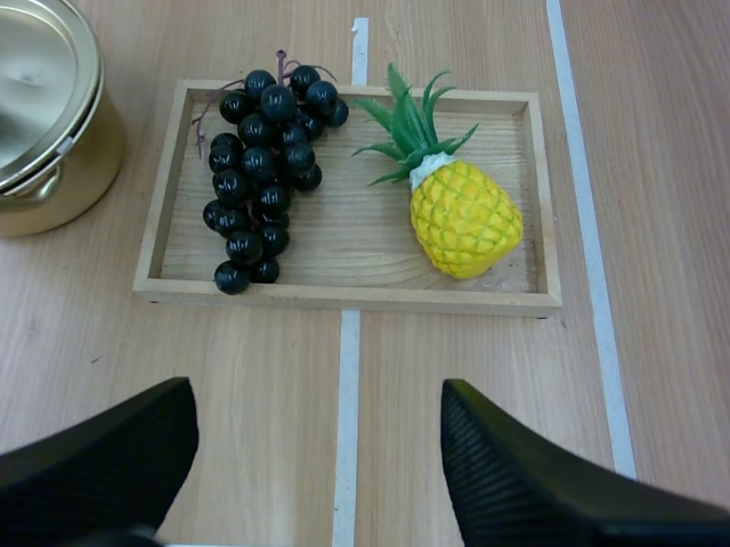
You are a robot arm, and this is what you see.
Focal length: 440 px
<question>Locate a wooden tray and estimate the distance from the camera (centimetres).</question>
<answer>x=342, y=293, 27.1 cm</answer>
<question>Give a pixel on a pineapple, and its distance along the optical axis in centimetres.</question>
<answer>x=461, y=211, 24.3 cm</answer>
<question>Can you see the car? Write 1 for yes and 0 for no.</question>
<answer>0</answer>
